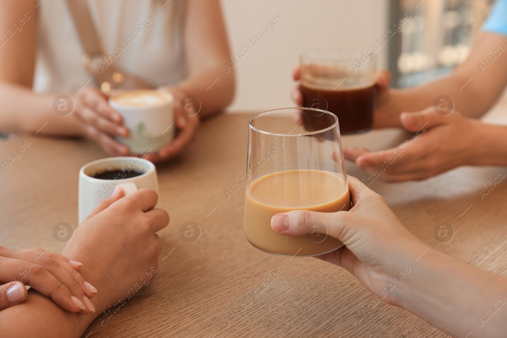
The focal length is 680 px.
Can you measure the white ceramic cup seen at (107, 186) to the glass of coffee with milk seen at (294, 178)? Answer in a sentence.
Taking depth into account, the white ceramic cup seen at (107, 186) and the glass of coffee with milk seen at (294, 178) are 186 mm apart.
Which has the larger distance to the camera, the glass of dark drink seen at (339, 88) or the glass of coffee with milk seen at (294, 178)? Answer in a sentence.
Of the pair the glass of dark drink seen at (339, 88) and the glass of coffee with milk seen at (294, 178), the one farther out is the glass of dark drink.
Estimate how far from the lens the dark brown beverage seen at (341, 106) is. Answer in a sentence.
Relative to the camera, the dark brown beverage seen at (341, 106) sits at a depth of 763 mm.
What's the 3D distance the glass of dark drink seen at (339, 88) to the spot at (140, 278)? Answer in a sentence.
The spot at (140, 278) lies at a distance from the glass of dark drink seen at (339, 88) of about 323 mm.
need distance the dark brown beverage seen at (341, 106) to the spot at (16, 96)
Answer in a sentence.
The actual distance between the dark brown beverage seen at (341, 106) and the spot at (16, 96) is close to 441 mm.
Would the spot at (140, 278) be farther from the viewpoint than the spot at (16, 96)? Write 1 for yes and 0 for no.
0
